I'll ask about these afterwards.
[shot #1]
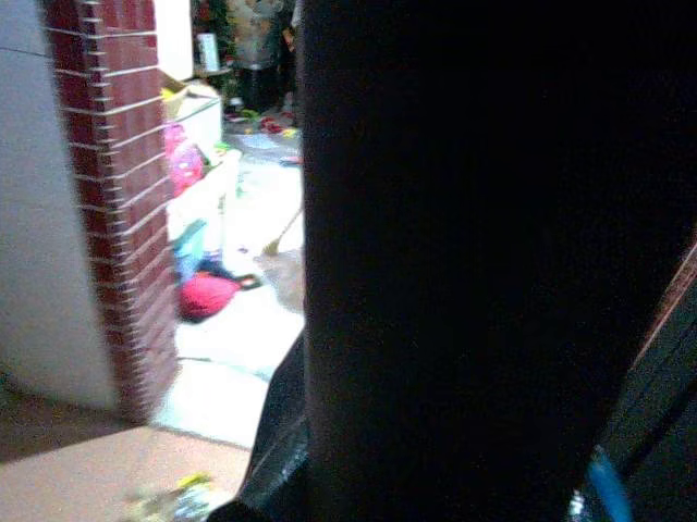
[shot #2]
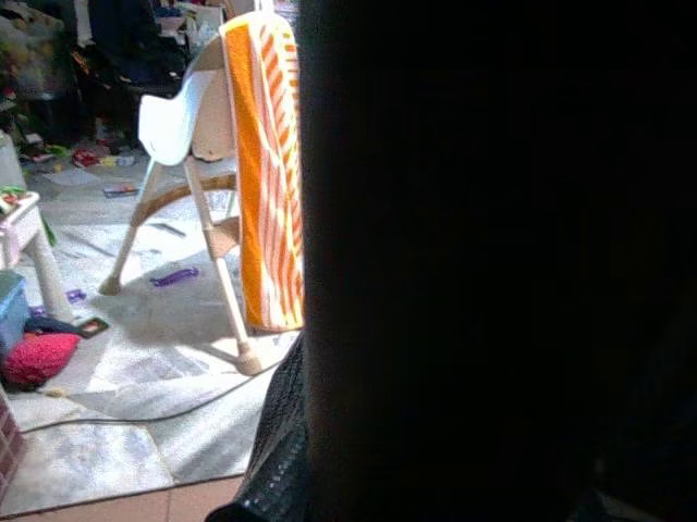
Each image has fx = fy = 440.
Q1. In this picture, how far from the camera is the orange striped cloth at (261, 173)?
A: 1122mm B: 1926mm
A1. A: 1122mm

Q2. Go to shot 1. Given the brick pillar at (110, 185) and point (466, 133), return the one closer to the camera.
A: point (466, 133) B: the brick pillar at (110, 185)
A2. A: point (466, 133)

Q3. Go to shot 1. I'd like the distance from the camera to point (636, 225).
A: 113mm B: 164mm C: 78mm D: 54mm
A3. D: 54mm

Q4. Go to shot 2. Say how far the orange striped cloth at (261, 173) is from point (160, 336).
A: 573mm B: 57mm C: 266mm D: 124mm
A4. A: 573mm

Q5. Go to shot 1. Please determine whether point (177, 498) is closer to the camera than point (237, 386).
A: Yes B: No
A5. A: Yes

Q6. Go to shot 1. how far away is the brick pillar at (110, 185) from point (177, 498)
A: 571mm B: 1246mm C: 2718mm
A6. A: 571mm

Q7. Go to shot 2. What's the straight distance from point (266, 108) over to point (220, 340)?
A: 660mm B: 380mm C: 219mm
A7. A: 660mm

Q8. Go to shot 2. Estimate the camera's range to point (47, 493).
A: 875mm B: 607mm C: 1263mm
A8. A: 875mm

